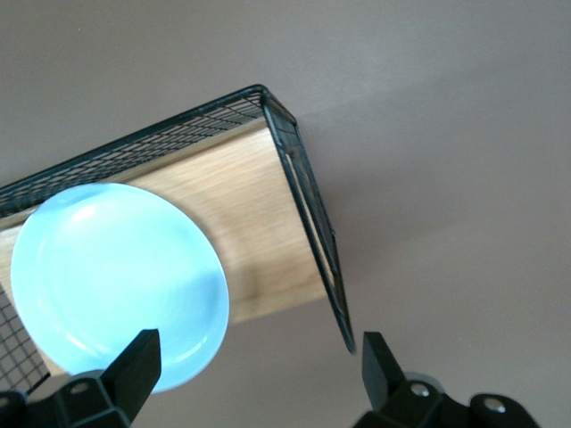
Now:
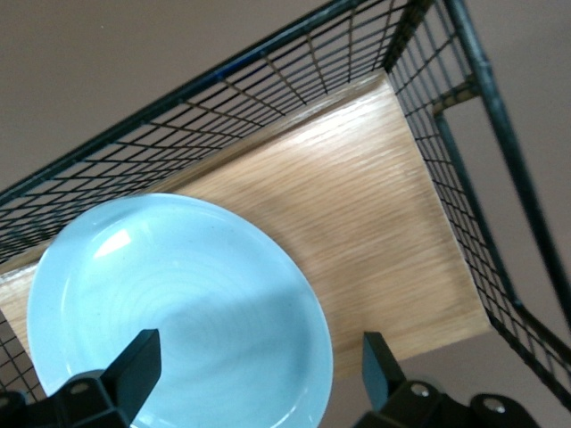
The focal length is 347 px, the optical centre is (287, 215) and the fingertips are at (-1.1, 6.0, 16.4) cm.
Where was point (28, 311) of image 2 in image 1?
[12, 262]
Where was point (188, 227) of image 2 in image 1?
[136, 209]
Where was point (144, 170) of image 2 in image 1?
[107, 169]
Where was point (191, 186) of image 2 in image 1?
[140, 179]
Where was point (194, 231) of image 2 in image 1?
[141, 212]
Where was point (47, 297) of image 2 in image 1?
[27, 252]
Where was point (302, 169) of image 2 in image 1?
[219, 175]
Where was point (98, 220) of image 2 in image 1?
[67, 199]
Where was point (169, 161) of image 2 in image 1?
[125, 163]
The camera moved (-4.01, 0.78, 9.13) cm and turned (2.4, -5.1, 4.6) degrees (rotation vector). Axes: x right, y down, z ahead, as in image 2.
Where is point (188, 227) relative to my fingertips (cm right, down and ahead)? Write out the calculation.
Match in image 1: (136, 209)
Lens distortion: small, but the parallax is too slight for a reliable depth
Depth ≈ 19.1 cm
Right of the camera = (x − centre x) × depth ÷ focal length = (188 − 287) × 19.1 ÷ 347 = -5.4 cm
Down from the camera = (y − centre y) × depth ÷ focal length = (227 − 215) × 19.1 ÷ 347 = 0.7 cm
Offset = (right, down, depth) − fingertips = (-5.4, 0.7, 19.1) − (-1.1, 6.0, 16.4) = (-4.3, -5.3, 2.7) cm
Would closing now pinch that exact spot? no
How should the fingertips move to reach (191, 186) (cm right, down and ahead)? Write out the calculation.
Match in image 1: (140, 179)
Lens distortion: small
Corrected for the turn = (140, 179) rotated by (-2.4, 5.1, -4.6) degrees = (174, 205)
Disparity in y = 205 − 186 = 19 px
Pixels from centre = 205 − 215 = -10 px
Depth = (focal length × move down − pixels from centre × move ahead) ÷ disparity = (347 × 0.78 − (-10) × 9.13) ÷ 19 = (270.66 − (-91.3)) ÷ 19 = 361.96 ÷ 19 = 19.1 cm
Right of the camera = (x − centre x) × depth ÷ focal length = (191 − 287) × 19.1 ÷ 347 = -5.3 cm
Down from the camera = (y − centre y) × depth ÷ focal length = (186 − 215) × 19.1 ÷ 347 = -1.6 cm
Offset = (right, down, depth) − fingertips = (-5.3, -1.6, 19.1) − (-1.1, 6.0, 16.4) = (-4.2, -7.6, 2.7) cm
Would closing now pinch that exact spot? no
